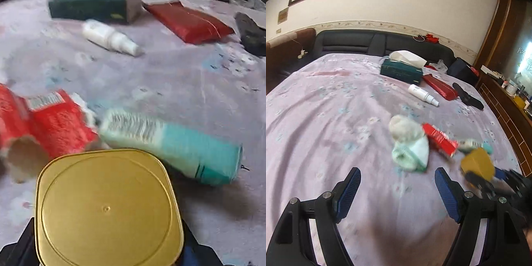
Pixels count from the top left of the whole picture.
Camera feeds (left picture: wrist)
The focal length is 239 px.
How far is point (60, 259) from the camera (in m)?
0.087
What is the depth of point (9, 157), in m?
0.131
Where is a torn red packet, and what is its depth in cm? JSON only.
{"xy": [41, 125], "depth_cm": 16.1}
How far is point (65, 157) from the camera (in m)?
0.115
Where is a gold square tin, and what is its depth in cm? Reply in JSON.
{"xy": [107, 215], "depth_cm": 9.6}
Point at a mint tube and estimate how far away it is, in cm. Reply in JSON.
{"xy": [169, 141], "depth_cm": 10.7}
